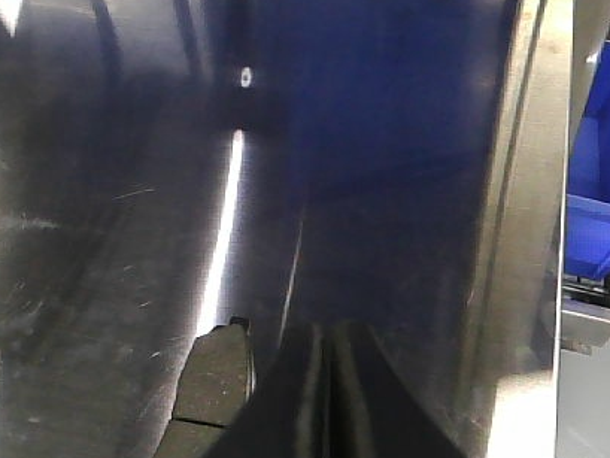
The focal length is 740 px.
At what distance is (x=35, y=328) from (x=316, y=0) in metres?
0.289

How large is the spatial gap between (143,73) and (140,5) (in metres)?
0.072

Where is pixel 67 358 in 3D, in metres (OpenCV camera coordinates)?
(-0.113, 0.062, 0.360)

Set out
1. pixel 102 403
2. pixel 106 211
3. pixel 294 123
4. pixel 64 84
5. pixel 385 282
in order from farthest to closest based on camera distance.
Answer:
pixel 64 84 > pixel 294 123 > pixel 106 211 > pixel 385 282 > pixel 102 403

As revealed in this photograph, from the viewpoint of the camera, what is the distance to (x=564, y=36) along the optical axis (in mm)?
474

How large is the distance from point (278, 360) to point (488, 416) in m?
0.253

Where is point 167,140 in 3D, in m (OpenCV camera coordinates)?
(-0.082, -0.053, 0.443)

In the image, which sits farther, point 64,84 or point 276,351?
point 64,84

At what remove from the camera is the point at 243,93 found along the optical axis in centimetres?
46.4

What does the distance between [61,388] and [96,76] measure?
0.715 feet

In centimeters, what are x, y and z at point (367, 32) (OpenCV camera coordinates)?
(4.2, -13.3, 49.1)

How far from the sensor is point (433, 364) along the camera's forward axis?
34.7 centimetres

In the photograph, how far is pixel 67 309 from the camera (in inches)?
14.84

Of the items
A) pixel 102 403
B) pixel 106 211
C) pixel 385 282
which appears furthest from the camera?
pixel 106 211

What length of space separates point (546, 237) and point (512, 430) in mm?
106

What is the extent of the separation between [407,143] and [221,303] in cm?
14.6

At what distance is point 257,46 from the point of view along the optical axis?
489 mm

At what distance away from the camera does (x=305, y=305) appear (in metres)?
0.369

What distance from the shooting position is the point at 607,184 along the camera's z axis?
3.661ft

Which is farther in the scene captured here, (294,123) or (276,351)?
(294,123)

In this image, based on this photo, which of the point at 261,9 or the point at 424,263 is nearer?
the point at 424,263

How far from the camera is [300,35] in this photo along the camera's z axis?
0.494 m

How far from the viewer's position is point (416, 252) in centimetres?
38.3
